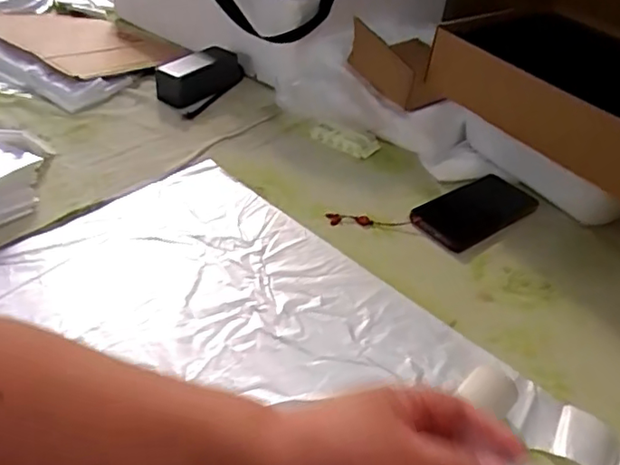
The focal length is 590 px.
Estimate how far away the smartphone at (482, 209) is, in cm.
71.2
